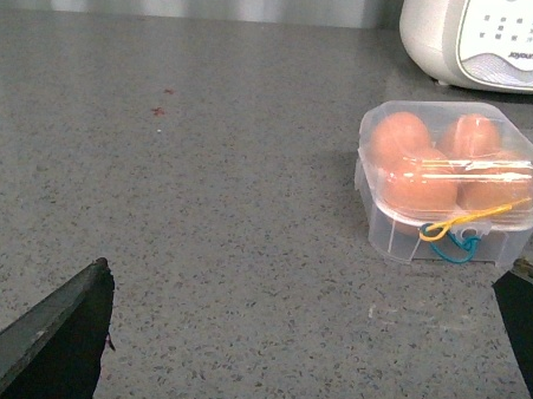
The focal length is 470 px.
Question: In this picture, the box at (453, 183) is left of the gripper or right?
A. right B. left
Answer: A

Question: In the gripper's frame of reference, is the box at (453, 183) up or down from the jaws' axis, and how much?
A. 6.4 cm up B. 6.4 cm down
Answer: B

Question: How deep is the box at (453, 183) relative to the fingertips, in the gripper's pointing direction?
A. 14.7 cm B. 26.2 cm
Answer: A

